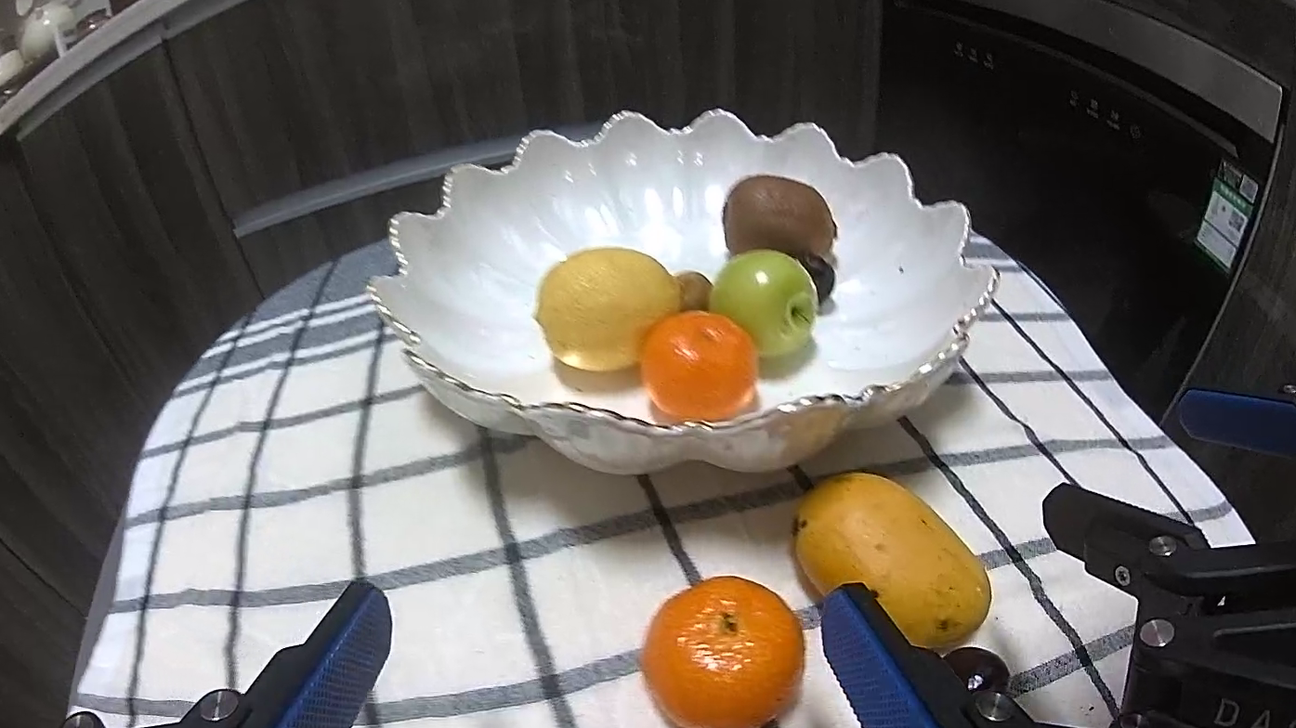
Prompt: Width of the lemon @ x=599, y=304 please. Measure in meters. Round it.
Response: 0.05

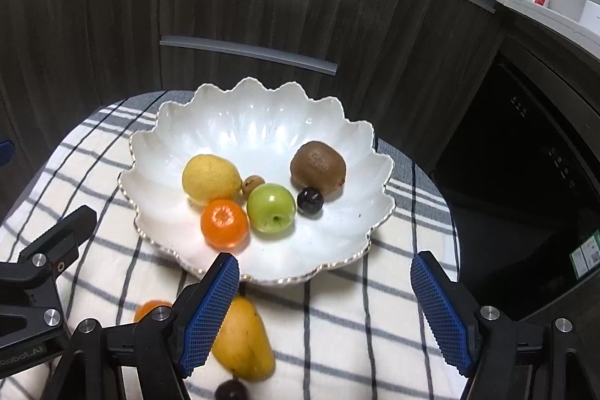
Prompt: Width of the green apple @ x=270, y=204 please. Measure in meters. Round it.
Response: 0.05

